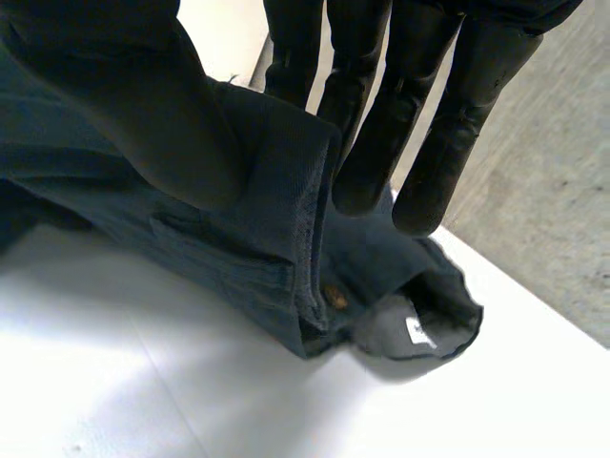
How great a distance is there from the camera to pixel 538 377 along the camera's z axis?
397mm

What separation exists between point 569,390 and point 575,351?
86mm

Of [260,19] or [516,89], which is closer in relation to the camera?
[516,89]

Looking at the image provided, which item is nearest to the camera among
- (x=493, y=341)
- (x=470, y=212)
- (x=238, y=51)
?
(x=493, y=341)

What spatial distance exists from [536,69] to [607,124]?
0.12 metres

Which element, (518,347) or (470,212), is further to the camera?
(470,212)

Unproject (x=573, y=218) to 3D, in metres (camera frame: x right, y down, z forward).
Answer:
(0.376, -0.011, 0.514)

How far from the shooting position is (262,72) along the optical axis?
2.877 ft

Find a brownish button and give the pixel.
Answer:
(334, 297)

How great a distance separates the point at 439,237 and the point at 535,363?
0.23 metres

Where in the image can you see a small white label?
[416, 331]

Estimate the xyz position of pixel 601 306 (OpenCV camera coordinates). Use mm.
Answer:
(404, 109, 501)

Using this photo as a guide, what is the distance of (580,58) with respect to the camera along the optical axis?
496 mm

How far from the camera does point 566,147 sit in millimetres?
513

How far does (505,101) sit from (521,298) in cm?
28.9

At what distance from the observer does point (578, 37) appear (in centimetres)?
49.5

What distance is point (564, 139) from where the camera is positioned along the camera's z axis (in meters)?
0.51

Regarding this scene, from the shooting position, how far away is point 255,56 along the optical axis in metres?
0.86

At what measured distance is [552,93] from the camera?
519 millimetres
